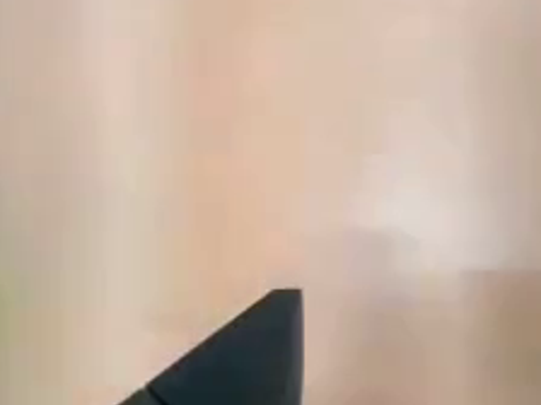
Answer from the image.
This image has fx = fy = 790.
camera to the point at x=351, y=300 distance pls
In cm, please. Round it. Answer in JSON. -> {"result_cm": 32}
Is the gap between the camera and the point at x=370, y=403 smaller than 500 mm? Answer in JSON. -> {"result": true}
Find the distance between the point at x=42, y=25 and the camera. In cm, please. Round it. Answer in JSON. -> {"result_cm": 38}
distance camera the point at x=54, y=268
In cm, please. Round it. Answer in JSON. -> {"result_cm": 36}
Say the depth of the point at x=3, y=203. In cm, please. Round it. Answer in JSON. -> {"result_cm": 38}
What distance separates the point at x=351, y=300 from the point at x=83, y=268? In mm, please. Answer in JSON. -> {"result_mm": 121}
